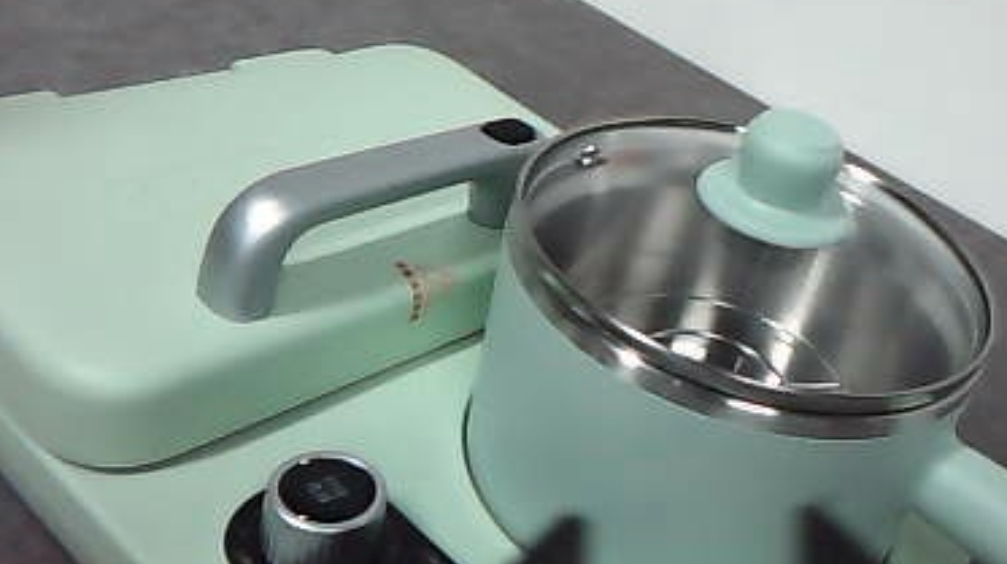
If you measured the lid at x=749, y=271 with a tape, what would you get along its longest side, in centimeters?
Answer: 15.3 cm
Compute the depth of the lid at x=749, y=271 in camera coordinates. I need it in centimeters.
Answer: 38.7 cm
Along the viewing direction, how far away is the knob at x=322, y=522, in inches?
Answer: 13.2 in
